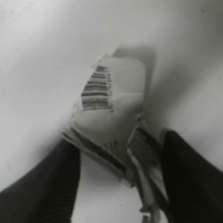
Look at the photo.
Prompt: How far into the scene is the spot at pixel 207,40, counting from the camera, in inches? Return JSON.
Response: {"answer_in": 3.8}

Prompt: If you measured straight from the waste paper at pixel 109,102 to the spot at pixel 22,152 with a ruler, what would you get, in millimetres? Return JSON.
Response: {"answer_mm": 55}

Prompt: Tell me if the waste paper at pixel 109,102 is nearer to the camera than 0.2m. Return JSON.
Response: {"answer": true}

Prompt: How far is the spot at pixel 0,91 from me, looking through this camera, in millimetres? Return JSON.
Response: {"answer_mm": 107}

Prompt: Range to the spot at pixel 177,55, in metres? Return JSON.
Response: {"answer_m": 0.099}

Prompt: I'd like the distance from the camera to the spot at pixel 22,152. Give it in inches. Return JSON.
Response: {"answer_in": 4.8}

